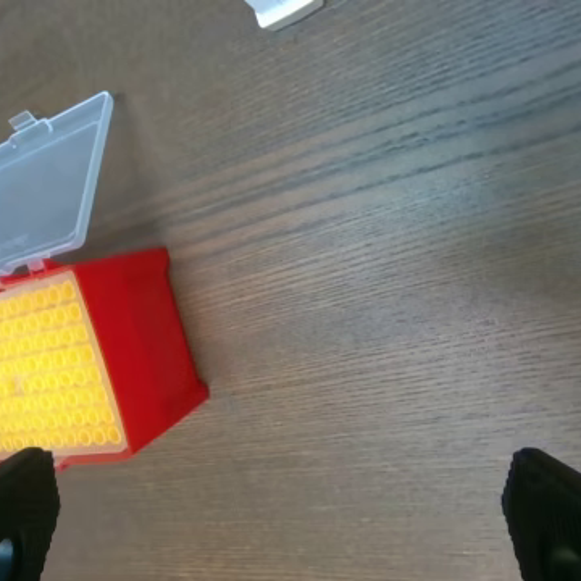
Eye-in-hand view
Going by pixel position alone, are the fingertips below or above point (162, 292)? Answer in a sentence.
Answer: The fingertips appear below point (162, 292) in the shot.
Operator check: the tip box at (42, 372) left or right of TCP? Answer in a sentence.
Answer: In this image, the tip box at (42, 372) sits on the gripper's left.
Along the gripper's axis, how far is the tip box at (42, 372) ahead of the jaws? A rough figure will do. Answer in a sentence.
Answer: The forward distance from the fingertips along the approach axis to the tip box at (42, 372) is 5 in.
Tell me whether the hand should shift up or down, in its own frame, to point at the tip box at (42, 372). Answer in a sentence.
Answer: In the end effector's frame, pointing straight at the tip box at (42, 372) requires the gripper to move down.
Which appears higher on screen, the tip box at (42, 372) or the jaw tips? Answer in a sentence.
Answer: The tip box at (42, 372) is higher in the picture.
